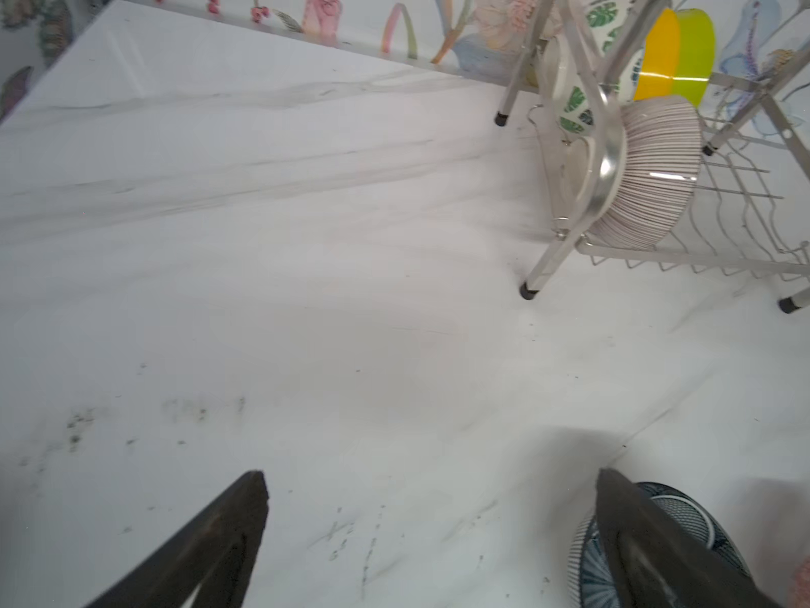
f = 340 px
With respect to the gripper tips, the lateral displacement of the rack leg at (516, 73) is 10.1 cm right.
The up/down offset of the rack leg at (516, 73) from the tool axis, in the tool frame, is 12.6 cm up.
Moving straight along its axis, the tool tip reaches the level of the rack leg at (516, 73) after 38.9 cm.
